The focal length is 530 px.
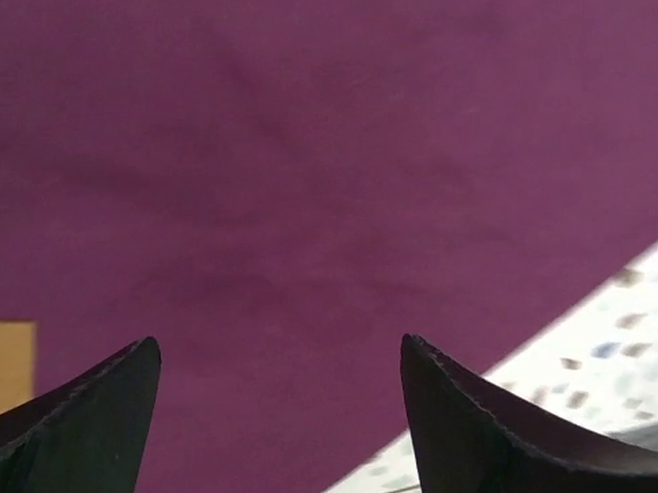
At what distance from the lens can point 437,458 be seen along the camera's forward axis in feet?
0.370

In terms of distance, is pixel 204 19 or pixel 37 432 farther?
pixel 204 19

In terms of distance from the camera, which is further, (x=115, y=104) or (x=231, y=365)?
(x=231, y=365)

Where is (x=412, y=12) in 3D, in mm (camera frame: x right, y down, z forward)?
(37, -103, 235)

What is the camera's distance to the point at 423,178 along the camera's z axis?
26.7 centimetres

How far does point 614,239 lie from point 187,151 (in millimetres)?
267

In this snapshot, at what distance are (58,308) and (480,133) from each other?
0.216m

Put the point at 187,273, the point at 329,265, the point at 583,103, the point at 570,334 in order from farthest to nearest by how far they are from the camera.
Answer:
1. the point at 570,334
2. the point at 583,103
3. the point at 329,265
4. the point at 187,273

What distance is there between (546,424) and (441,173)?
196mm

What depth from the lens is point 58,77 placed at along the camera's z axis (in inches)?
7.61

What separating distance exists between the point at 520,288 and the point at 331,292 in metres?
0.124

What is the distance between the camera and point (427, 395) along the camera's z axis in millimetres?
122

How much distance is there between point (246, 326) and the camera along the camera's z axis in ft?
0.852

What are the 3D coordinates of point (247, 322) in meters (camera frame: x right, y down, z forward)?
(-0.040, 0.037, 0.259)

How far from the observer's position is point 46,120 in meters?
0.197

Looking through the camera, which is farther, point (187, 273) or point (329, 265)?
point (329, 265)

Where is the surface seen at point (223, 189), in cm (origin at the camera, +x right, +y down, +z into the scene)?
(-4.7, -2.5, 23.1)

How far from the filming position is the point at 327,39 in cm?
22.6

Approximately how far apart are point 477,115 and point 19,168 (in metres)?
0.208

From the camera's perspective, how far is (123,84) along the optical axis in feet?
0.664

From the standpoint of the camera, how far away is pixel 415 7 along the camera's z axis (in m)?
0.234

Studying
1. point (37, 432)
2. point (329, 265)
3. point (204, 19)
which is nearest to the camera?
point (37, 432)

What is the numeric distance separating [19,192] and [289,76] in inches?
4.69
